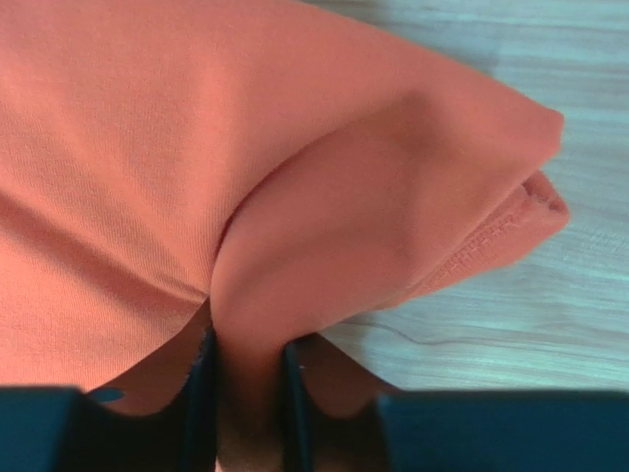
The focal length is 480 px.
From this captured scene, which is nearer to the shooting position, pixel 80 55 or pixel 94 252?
pixel 80 55

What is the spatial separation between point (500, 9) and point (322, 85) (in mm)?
45

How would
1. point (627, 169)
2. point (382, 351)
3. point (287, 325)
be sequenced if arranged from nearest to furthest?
1. point (287, 325)
2. point (627, 169)
3. point (382, 351)

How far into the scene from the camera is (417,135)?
0.12 meters

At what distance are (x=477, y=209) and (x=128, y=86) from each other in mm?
95

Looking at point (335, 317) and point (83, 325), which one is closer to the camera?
point (335, 317)

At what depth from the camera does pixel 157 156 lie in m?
0.12

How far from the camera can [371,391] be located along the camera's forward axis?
7.7 centimetres

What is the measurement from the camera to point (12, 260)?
13.8cm

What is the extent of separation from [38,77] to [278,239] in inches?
3.00

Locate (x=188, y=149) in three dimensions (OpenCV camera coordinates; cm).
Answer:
(-3.4, -2.3, 12.4)

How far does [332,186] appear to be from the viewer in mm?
123

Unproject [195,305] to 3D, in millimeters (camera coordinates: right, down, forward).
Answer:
(-37, 22, 145)

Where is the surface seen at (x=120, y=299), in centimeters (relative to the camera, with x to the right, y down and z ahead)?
(-6.1, 2.0, 14.3)

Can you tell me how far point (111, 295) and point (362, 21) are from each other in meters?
0.10

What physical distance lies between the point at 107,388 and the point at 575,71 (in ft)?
0.42

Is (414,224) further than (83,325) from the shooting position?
No

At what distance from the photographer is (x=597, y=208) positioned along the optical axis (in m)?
0.14

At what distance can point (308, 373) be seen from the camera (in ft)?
0.28

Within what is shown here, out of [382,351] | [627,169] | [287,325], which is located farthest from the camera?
[382,351]

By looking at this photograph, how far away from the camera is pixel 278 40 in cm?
11.3

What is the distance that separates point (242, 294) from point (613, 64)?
0.10 metres

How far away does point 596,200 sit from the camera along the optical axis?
0.14 m
